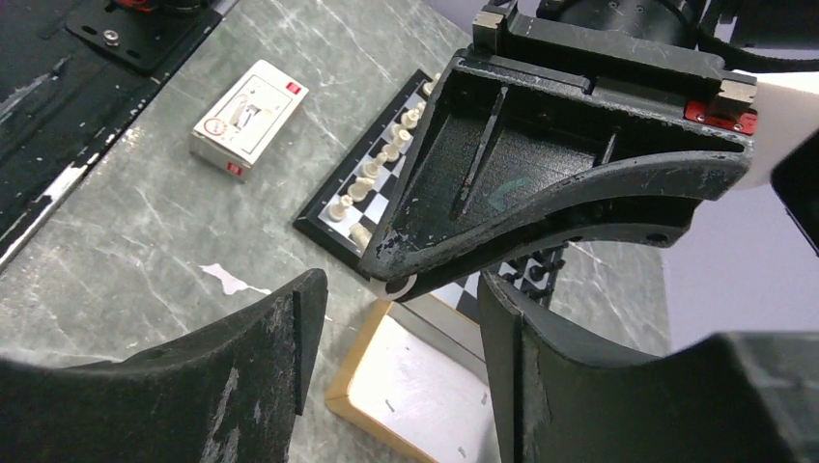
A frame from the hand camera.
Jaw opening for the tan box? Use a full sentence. The tan box has a width of 54 millimeters.
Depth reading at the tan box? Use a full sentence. In camera coordinates, the tan box has a depth of 351 millimeters.
